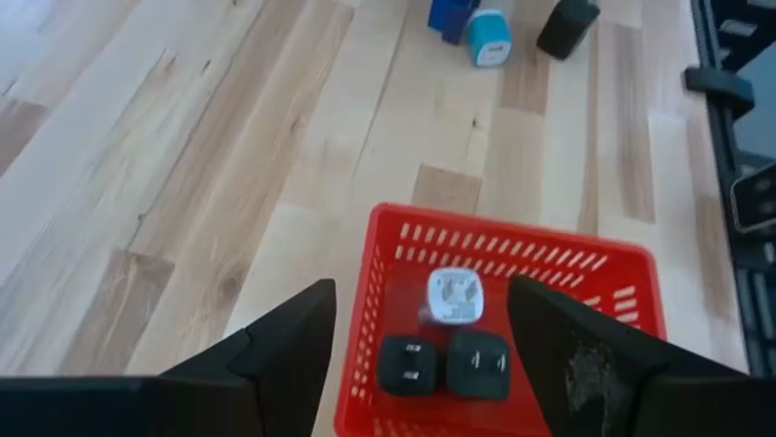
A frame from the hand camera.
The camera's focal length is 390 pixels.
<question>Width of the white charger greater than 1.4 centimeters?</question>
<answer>Yes</answer>
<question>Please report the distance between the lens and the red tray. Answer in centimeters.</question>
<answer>21.9</answer>
